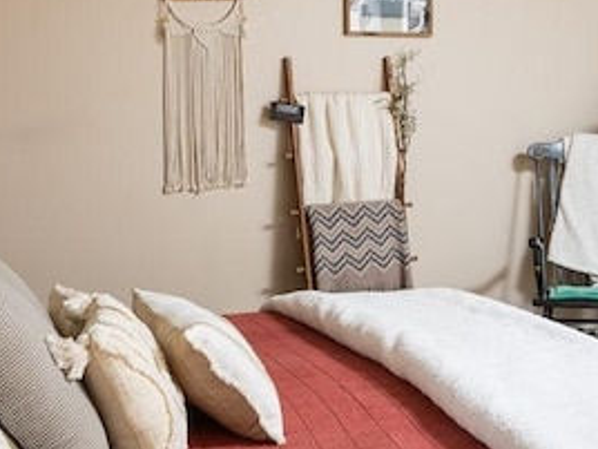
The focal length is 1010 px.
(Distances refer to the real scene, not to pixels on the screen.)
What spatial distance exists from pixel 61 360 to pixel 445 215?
3305 millimetres

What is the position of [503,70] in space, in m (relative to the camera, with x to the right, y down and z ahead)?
(1.03, -0.78, 4.99)

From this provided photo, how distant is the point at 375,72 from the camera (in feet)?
15.8

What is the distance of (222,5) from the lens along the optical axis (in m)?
4.53

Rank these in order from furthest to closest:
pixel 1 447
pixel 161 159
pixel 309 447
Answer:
pixel 161 159 > pixel 309 447 > pixel 1 447

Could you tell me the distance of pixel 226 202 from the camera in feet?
15.3

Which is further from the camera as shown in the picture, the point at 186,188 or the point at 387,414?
the point at 186,188

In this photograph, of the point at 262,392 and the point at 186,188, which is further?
the point at 186,188

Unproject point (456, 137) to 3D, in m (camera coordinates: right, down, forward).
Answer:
(0.78, -0.43, 4.96)

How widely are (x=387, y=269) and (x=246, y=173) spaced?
0.78 m

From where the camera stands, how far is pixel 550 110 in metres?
5.09

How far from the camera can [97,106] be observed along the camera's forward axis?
4.44 metres

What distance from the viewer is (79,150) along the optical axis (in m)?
4.43

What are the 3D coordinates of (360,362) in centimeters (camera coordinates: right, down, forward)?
(16, 36, 263)

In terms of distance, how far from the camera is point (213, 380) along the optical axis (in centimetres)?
208

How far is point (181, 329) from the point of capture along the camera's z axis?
2.17 m

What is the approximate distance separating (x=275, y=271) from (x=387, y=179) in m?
0.68

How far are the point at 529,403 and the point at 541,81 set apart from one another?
3287 millimetres

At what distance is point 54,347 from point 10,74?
8.65ft

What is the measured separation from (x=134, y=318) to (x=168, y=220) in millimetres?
2346

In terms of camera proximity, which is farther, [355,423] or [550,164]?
[550,164]

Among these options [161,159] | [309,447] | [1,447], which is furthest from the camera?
[161,159]

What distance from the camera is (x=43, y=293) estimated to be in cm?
450
